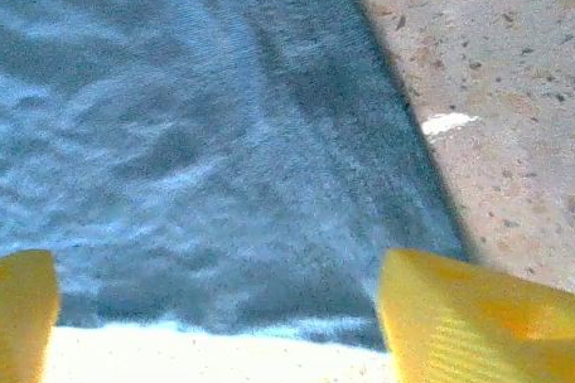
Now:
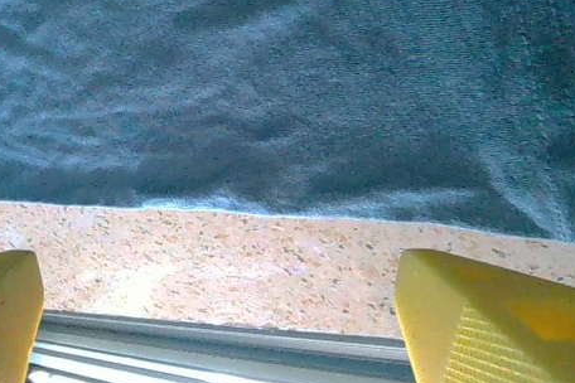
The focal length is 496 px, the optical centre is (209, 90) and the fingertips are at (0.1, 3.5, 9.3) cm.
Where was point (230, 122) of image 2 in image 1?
[166, 255]
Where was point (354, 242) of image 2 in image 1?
[288, 362]
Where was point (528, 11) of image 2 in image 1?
[366, 177]
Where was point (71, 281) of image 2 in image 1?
out of view
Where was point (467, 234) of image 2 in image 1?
[370, 360]
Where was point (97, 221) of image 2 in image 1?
[68, 341]
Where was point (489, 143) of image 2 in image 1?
[367, 278]
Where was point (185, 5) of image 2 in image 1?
[118, 161]
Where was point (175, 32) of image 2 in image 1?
[113, 181]
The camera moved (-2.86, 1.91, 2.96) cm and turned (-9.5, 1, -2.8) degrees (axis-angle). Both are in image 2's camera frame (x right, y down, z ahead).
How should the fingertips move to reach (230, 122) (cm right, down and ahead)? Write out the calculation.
Same point in image 1: (166, 255)
Lens distortion: small
Without the rotation = (166, 255) rotated by (9.5, -1, 2.8) degrees = (153, 166)
Disparity in x = 153 − 230 = -77 px
Pixels from centre = 153 − 209 = -56 px
Depth = (focal length × move right − pixels from centre × move ahead) / disparity = (496 × (-2.86) − (-56) × 2.96) / (-77) = (-1418.56 − (-165.76)) / (-77) = -1252.8 / (-77) = 16.3 cm
Right of the camera = (x − centre x) × depth / focal length = (230 − 209) × 16.3 / 496 = 0.7 cm
Down from the camera = (y − centre y) × depth / focal length = (122 − 90) × 16.3 / 496 = 1.1 cm
From the fingertips = (right, down, depth) − fingertips = (0.7, 1.1, 16.3) − (0.1, 3.5, 9.3) = (0.6, -2.4, 7.0) cm
Is that point where the fingertips would close? no
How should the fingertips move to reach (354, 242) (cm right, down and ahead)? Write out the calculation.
Same point in image 1: (288, 362)
Lens distortion: small
Without the rotation = (288, 362) rotated by (9.5, -1, 2.8) degrees = (263, 266)
Disparity in x = 263 − 354 = -91 px
Pixels from centre = 263 − 209 = 54 px
Depth = (focal length × move right − pixels from centre × move ahead) / disparity = (496 × (-2.86) − 54 × 2.96) / (-91) = (-1418.56 − 159.84) / (-91) = -1578.4 / (-91) = 17.3 cm
Right of the camera = (x − centre x) × depth / focal length = (354 − 209) × 17.3 / 496 = 5.1 cm
Down from the camera = (y − centre y) × depth / focal length = (242 − 90) × 17.3 / 496 = 5.3 cm
From the fingertips = (right, down, depth) − fingertips = (5.1, 5.3, 17.3) − (0.1, 3.5, 9.3) = (5.0, 1.8, 8.0) cm
Is that point where the fingertips would close? no
